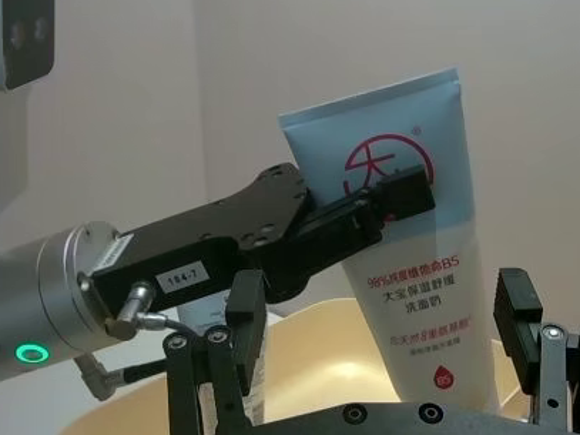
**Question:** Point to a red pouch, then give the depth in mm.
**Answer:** Not in view

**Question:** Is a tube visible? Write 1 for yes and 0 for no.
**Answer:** 1

